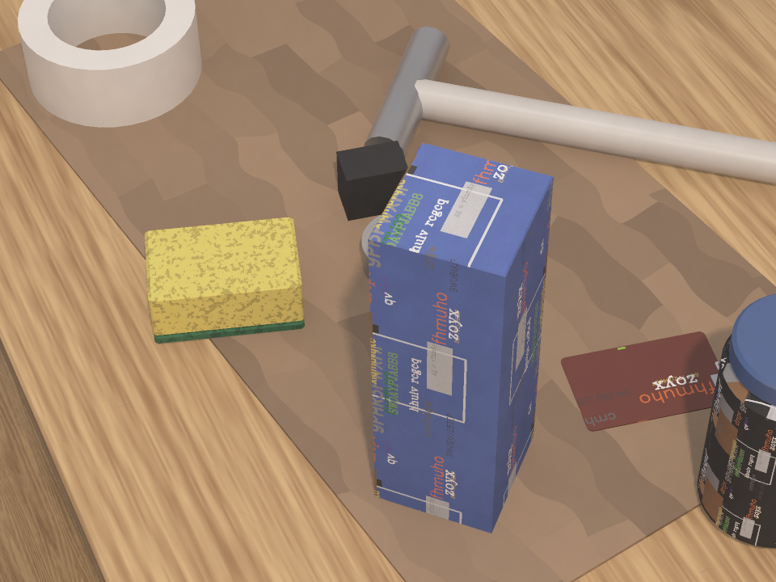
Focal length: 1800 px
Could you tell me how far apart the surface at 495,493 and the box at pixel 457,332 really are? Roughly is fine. 121 mm
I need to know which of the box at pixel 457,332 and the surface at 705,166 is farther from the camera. The surface at 705,166
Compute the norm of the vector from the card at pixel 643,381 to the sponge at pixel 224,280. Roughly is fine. 242 mm
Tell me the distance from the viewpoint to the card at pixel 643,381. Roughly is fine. 1008 mm
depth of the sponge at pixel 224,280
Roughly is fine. 1012 mm
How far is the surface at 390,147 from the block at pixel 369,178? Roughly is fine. 28 mm
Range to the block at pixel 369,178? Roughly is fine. 1075 mm
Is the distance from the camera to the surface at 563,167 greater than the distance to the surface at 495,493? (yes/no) Yes
